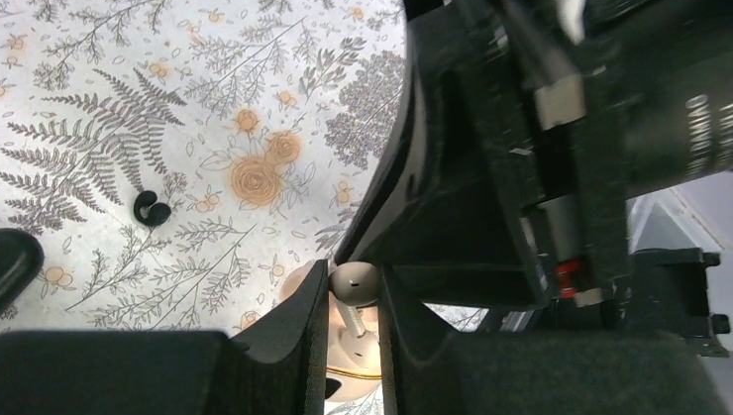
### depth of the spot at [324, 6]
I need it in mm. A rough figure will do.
447 mm.

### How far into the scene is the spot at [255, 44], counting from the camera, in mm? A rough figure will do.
397 mm.

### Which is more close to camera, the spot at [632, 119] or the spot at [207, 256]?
The spot at [632, 119].

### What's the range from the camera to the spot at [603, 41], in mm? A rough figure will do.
76 mm.

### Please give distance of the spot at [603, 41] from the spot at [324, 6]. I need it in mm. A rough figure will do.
421 mm.

